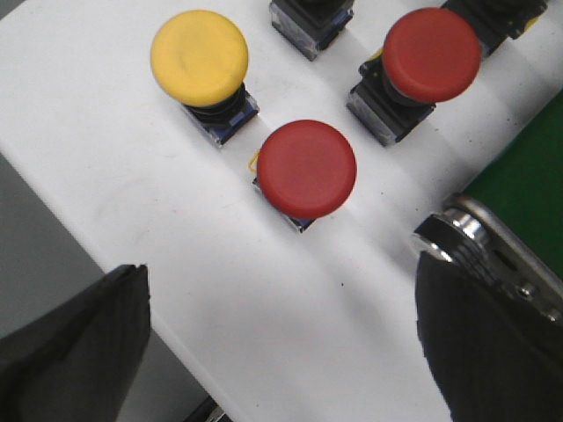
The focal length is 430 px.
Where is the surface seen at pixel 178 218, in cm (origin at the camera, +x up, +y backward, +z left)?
(-1.4, -23.1, 5.6)

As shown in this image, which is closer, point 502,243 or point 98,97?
point 502,243

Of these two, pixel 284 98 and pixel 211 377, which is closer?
pixel 211 377

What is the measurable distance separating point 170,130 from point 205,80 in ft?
0.26

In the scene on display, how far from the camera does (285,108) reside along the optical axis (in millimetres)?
242

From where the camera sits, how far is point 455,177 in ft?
0.79

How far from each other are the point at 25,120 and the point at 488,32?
0.25 metres

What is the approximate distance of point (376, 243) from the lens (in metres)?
0.23

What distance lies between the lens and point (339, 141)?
0.17m

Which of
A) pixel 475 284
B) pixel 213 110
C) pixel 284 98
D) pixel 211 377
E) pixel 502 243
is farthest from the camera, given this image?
pixel 284 98

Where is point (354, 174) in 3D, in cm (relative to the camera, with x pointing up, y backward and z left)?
(0.6, -16.5, -2.7)

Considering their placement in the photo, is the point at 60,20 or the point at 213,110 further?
the point at 60,20

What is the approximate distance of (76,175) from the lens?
0.764ft

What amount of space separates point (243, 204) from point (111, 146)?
7.8 centimetres

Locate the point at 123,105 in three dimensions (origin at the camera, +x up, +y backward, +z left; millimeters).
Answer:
(48, -239, 87)

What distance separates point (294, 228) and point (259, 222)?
0.062 ft

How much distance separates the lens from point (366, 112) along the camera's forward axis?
227 millimetres

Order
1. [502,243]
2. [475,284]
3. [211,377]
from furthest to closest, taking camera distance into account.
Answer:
[211,377] > [502,243] > [475,284]

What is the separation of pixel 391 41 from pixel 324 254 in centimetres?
11.3

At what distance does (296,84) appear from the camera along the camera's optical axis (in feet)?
0.80

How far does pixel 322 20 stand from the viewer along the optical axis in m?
0.21

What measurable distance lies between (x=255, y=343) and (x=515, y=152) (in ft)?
0.50

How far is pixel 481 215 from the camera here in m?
0.17
